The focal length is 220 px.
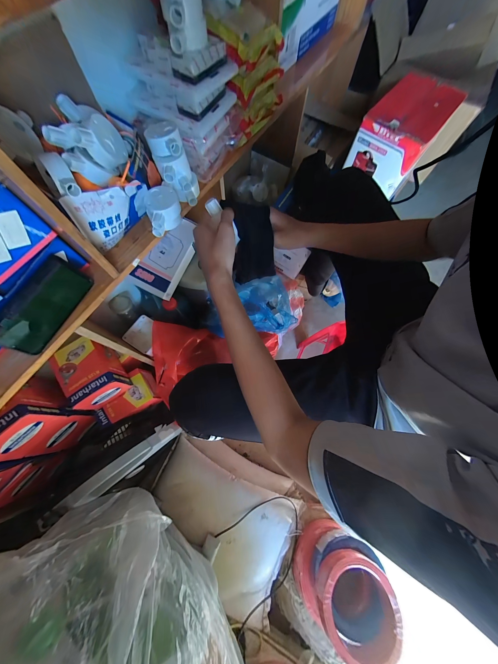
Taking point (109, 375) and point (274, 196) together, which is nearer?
point (109, 375)

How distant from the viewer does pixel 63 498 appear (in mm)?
518

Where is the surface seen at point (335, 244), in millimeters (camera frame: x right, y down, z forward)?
(168, -171, 422)

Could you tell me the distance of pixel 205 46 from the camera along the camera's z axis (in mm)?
373

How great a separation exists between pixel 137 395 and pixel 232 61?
2.753 feet

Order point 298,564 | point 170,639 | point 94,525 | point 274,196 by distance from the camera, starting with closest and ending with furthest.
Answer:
point 170,639
point 94,525
point 298,564
point 274,196

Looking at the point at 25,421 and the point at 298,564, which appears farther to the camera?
the point at 298,564

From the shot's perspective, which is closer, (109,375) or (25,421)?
(25,421)

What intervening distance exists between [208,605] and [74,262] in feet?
2.554

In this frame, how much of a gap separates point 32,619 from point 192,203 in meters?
0.794

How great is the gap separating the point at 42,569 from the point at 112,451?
221mm

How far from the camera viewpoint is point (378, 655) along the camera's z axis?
0.534 metres

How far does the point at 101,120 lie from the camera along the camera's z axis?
13.75 inches

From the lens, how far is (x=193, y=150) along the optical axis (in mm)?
449

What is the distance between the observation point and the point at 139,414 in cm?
70.1

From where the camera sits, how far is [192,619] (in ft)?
1.424

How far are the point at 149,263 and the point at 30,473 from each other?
0.607 m

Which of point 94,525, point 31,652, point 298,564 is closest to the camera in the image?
point 31,652

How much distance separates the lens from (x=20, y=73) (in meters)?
0.329

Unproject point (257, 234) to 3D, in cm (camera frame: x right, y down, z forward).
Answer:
(1.5, -18.0, 40.0)

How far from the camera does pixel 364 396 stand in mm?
407

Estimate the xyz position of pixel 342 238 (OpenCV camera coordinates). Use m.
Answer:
(0.178, -0.178, 0.411)

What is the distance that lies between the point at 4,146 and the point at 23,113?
8.4cm
